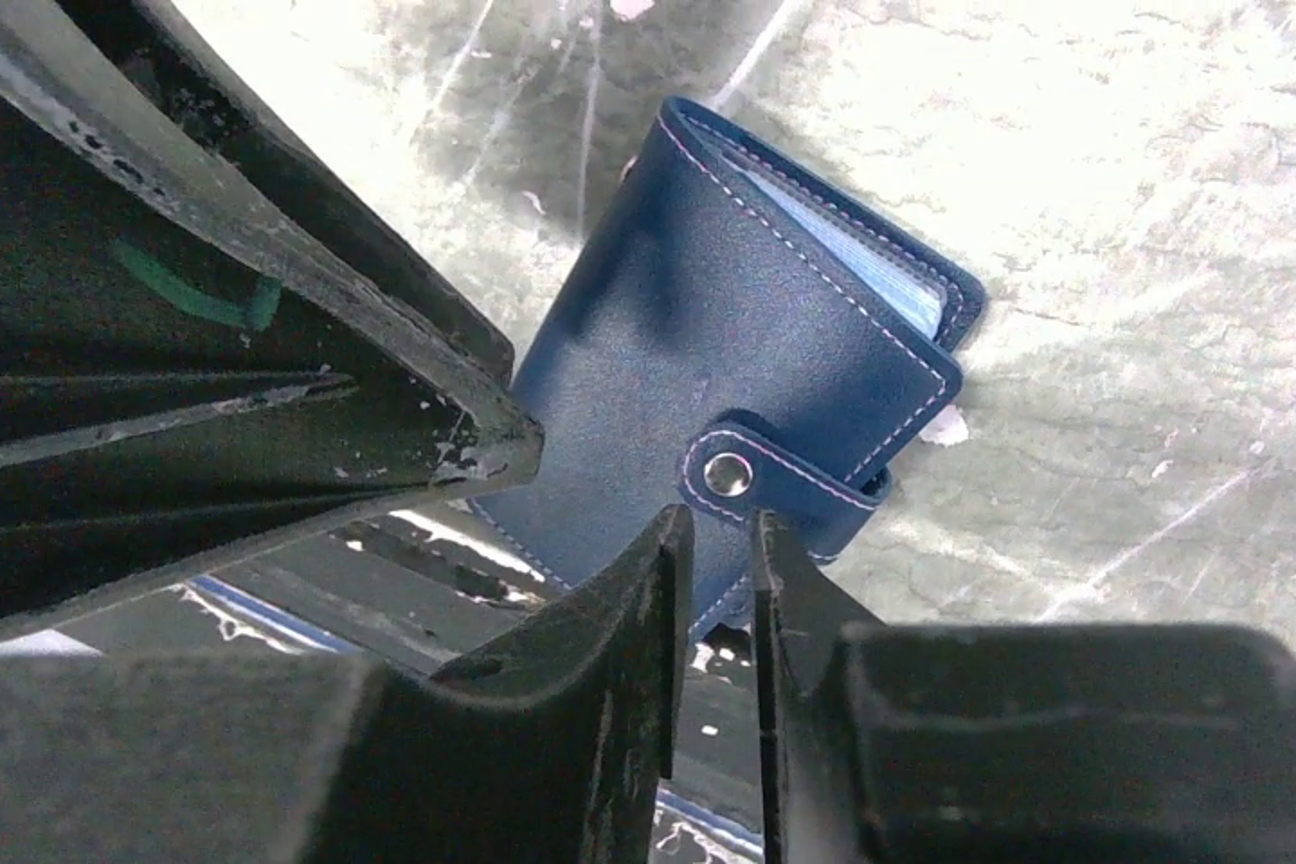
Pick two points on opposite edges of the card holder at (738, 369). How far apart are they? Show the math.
Actual size ~ 8.1 cm
Opposite edges: (555, 304), (888, 489)
Size in pixels = sqrt((888 - 555)**2 + (489 - 304)**2) = 381 px
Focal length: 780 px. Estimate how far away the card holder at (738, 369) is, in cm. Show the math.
Depth = focal length * actual size / size in pixels = 780 * 8.1 / 381 = 16.6 cm
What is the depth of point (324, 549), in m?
0.238
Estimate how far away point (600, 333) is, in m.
0.163
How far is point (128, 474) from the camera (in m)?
0.098
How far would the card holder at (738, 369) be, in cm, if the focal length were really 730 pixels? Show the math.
Depth = focal length * actual size / size in pixels = 730 * 8.1 / 381 = 15.5 cm
